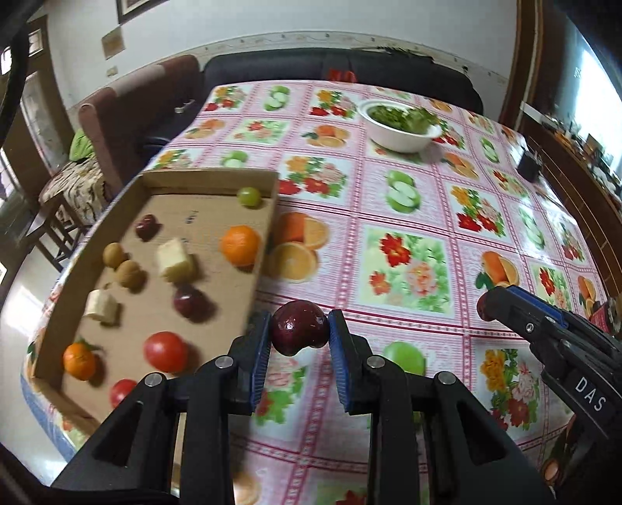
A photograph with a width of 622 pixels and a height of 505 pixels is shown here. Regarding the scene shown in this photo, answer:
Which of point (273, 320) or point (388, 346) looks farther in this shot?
point (388, 346)

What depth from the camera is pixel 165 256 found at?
190 millimetres

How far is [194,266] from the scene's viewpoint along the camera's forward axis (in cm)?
21.6

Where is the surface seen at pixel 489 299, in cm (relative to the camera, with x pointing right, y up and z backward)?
(11.7, -2.7, -11.1)

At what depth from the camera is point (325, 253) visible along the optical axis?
0.758ft

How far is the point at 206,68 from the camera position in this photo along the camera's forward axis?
1.160 metres

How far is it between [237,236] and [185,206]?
12.2 cm

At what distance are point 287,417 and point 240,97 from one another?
1.880 ft

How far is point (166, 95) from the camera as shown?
43.02 inches

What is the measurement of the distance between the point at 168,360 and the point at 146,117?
1.483 metres

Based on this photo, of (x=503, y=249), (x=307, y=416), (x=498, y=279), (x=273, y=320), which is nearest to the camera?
(x=273, y=320)

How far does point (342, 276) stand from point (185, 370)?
158 mm

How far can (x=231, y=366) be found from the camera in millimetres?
75

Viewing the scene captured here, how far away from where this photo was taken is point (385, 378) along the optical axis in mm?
70

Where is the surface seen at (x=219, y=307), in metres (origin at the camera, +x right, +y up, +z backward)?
(-0.067, -0.044, -0.191)

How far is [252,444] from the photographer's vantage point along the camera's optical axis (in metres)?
0.127

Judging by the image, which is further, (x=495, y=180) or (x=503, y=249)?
(x=495, y=180)

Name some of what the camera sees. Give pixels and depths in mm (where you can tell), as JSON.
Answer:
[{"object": "small dark container", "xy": [529, 165]}, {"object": "dark red cherry-like fruit", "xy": [298, 330], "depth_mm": 106}, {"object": "dark sofa", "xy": [350, 68], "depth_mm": 1048}, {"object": "cardboard tray", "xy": [210, 180], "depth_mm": 269}, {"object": "green grape", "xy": [249, 196], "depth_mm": 260}, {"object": "maroon chair", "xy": [117, 117], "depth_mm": 819}]
